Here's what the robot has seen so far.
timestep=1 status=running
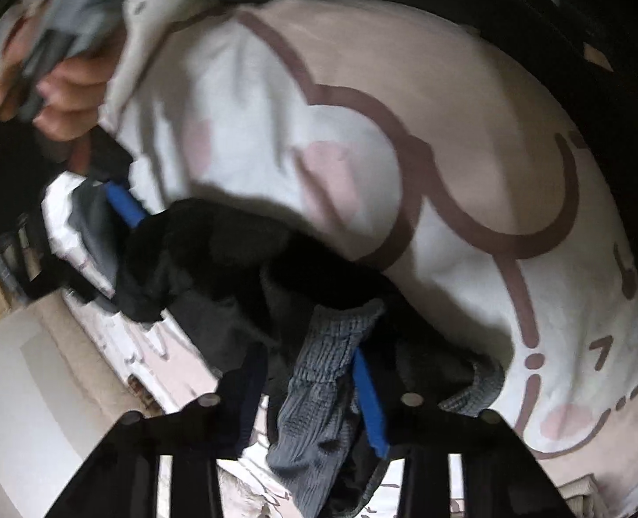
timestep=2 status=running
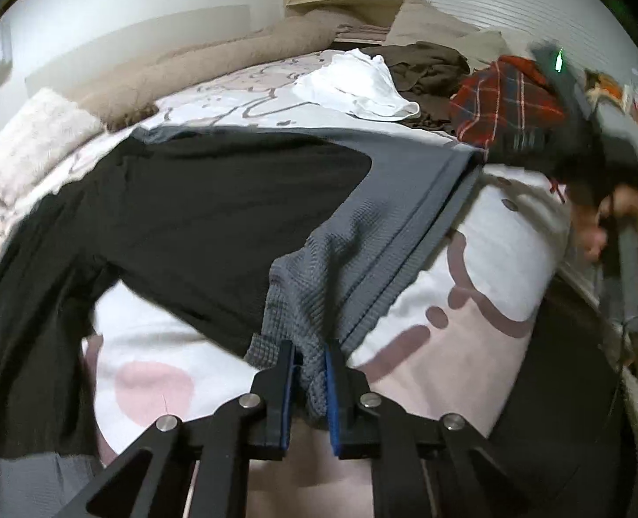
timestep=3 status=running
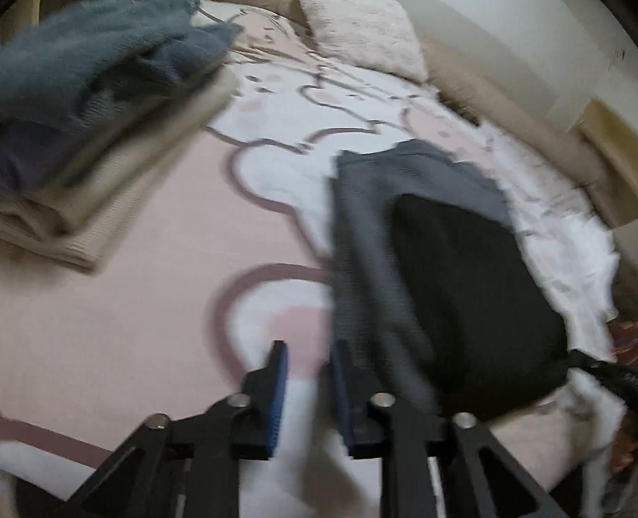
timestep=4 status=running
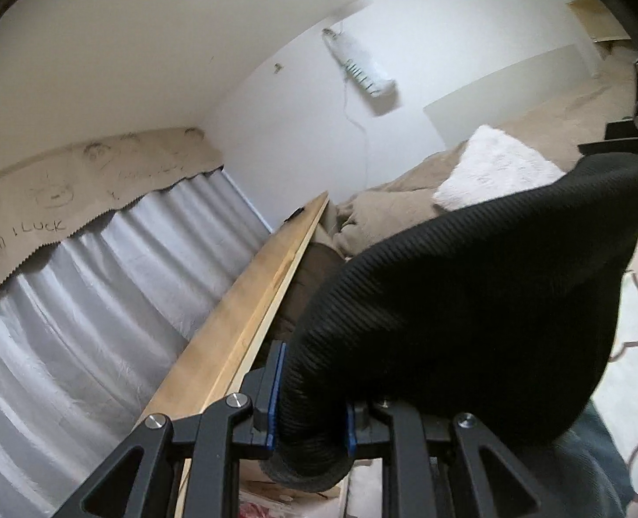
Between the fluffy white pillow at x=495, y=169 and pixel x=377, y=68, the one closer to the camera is the fluffy white pillow at x=495, y=169.
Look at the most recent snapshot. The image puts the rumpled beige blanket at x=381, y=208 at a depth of eighty-two centimetres.
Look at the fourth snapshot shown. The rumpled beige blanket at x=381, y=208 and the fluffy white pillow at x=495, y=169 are thirty-eight centimetres apart.
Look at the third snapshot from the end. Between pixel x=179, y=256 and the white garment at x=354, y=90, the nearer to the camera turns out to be pixel x=179, y=256.
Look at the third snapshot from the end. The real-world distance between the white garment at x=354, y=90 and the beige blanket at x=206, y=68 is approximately seventy-two centimetres.
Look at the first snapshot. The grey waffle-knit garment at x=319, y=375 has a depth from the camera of ten centimetres.
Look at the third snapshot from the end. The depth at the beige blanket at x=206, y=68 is seventy-seven centimetres.
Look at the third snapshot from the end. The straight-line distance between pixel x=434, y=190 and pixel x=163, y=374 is twenty-one centimetres.
